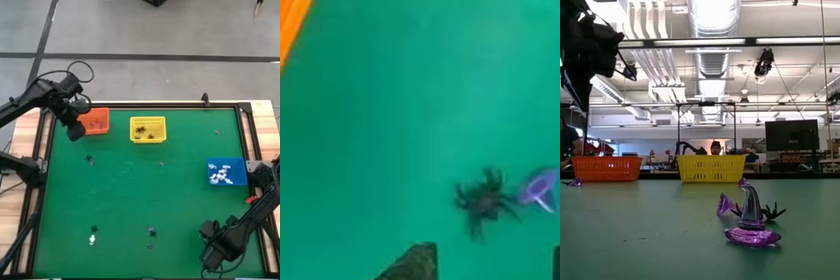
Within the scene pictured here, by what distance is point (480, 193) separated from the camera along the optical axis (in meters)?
0.266

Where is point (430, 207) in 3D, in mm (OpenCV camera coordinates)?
(5, 30, 263)

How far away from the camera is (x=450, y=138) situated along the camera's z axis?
262mm

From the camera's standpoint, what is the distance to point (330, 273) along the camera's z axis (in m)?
0.258

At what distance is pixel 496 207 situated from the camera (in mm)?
268

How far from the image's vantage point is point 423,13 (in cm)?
25.4

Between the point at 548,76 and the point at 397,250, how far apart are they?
103mm

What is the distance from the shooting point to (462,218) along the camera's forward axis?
10.48 inches

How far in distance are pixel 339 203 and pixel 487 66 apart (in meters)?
0.088

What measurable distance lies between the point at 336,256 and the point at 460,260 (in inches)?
2.21

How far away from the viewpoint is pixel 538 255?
10.82 inches

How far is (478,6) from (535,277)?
0.127 metres

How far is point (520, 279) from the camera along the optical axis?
274 mm

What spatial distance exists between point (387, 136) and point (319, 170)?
0.032m

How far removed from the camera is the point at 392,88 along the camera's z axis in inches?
10.04

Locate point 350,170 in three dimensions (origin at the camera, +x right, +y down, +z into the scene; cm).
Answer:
(-2.9, 1.4, 25.5)

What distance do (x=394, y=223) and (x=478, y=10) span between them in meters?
0.100

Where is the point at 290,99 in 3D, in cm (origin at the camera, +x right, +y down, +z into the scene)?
(-5.3, -1.6, 24.8)
